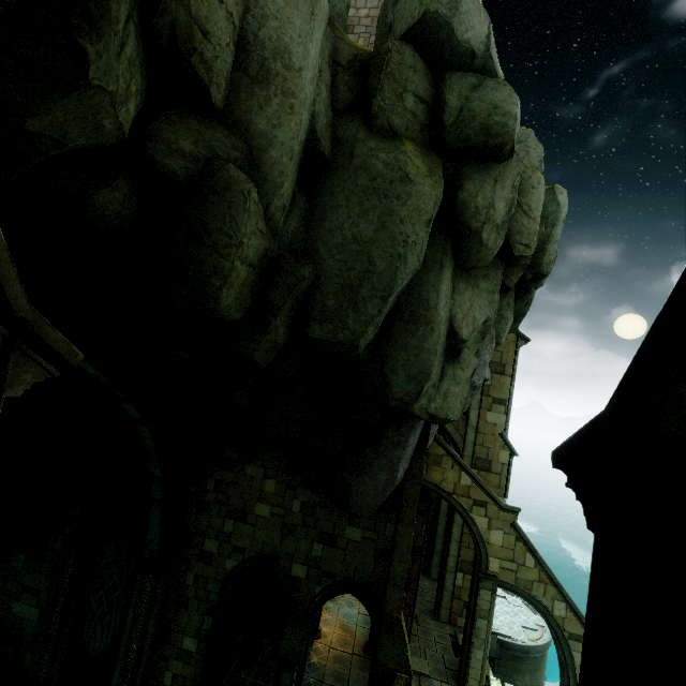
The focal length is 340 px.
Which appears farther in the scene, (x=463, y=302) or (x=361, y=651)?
(x=361, y=651)

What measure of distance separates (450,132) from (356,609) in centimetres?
2116

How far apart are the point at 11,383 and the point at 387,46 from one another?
9494 mm

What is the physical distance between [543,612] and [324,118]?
19122mm

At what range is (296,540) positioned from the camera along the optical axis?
11.7 meters

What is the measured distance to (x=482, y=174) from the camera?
8828 mm

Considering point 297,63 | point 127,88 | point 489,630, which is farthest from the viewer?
point 489,630

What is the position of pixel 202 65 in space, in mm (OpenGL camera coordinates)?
(-2186, 4298, -5320)

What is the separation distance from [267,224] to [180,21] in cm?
314

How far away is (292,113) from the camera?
6719 millimetres

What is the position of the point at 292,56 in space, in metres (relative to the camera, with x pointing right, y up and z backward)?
(-0.96, 5.41, -6.48)

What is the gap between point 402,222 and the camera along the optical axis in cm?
813

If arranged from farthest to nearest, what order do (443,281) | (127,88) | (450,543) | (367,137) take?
(450,543) → (443,281) → (367,137) → (127,88)

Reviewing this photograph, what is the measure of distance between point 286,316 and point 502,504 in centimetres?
1260

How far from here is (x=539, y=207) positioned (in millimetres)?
10445

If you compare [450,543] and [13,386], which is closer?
[13,386]

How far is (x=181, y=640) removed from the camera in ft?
38.6

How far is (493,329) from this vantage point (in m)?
12.7

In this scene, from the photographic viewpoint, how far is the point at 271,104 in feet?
21.4

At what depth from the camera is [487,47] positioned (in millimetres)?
8508

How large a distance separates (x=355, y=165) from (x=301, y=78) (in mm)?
2040

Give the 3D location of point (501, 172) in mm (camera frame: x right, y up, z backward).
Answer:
(4152, 4490, -9008)

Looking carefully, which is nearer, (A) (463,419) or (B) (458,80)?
(B) (458,80)
